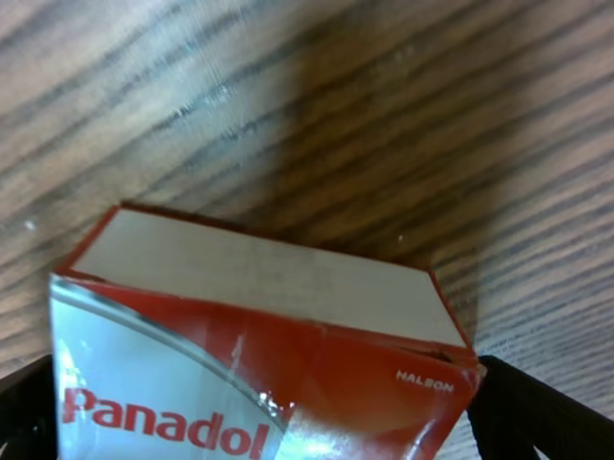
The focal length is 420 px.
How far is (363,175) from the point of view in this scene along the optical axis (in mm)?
87

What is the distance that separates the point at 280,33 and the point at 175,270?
0.05 metres

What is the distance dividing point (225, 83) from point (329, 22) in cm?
2.2

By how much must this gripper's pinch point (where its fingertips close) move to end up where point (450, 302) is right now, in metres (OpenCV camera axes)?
(0.043, -0.018, 0.006)

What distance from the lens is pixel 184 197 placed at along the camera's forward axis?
0.09m

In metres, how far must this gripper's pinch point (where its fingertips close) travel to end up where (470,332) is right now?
0.05

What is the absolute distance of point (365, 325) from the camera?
71mm

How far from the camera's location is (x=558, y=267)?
98 mm

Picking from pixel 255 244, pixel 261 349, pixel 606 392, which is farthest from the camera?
pixel 606 392

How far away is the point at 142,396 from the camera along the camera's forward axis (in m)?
0.07

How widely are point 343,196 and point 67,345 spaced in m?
0.06

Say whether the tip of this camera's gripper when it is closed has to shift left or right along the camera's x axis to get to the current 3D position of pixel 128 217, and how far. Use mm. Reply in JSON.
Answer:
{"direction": "left", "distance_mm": 28}

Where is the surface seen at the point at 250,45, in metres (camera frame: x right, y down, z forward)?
(-0.011, -0.034, 0.076)

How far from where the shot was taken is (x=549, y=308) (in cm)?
10.3

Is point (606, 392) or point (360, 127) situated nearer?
point (360, 127)

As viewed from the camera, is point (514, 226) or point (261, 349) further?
point (514, 226)

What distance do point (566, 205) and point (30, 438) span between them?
0.392 feet

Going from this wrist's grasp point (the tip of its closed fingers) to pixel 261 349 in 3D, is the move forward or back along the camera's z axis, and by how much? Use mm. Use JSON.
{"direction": "back", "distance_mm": 27}

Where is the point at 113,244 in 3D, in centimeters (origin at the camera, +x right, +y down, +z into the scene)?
(-3.6, 0.3, 7.3)

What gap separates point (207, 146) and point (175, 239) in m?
0.02

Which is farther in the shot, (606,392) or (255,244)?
(606,392)

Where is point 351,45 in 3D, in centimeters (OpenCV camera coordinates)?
(0.8, -3.4, 7.7)

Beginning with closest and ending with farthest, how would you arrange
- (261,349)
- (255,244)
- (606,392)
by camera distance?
(261,349), (255,244), (606,392)

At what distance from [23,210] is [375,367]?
82 millimetres

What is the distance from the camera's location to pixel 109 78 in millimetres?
77

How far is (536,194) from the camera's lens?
0.09 metres

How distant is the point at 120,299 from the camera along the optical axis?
0.06 m
